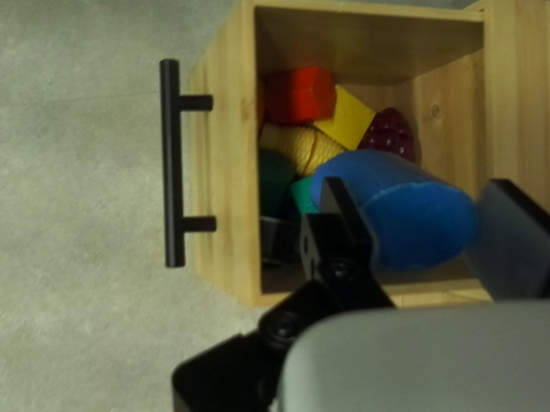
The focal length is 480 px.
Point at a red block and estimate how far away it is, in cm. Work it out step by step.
Location: (298, 90)
Opposite edges: (295, 70), (304, 123)
Span in the image = √((304 - 295)² + (123 - 70)²) = 54 px
Physical span ≈ 3.9 cm
Depth = focal length · physical span / span in the image = 480 · 3.9 / 54 = 34.7 cm
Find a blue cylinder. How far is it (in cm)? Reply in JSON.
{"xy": [418, 211], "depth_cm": 14.8}
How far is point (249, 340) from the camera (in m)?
0.104
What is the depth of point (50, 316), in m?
0.349
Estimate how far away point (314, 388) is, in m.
0.070
